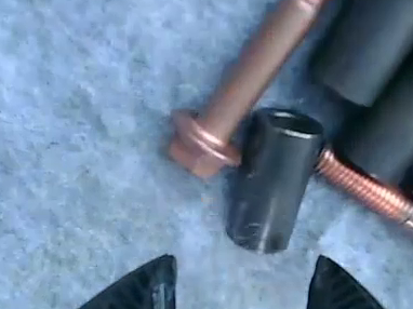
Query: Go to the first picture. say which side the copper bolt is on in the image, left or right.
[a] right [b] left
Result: a
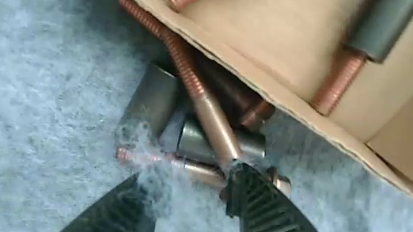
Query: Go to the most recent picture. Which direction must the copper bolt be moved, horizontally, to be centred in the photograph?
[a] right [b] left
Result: b
